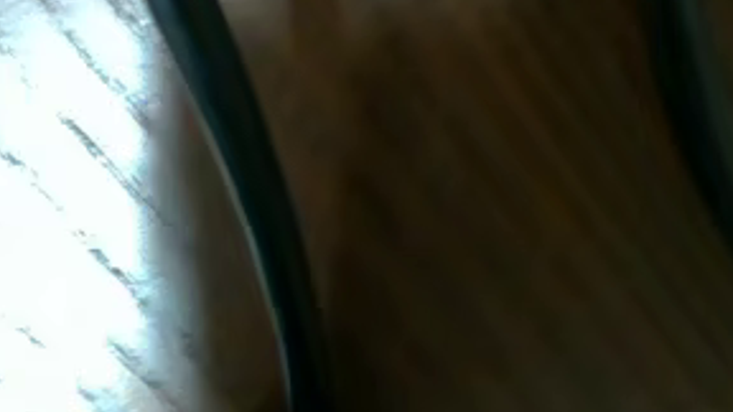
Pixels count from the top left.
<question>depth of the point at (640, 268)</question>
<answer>0.086 metres</answer>
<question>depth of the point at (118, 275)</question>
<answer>0.085 metres</answer>
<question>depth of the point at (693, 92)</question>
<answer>0.078 metres</answer>
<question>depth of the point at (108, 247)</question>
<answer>0.084 metres</answer>
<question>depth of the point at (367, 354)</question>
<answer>0.089 metres</answer>
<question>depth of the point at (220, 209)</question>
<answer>0.083 metres</answer>
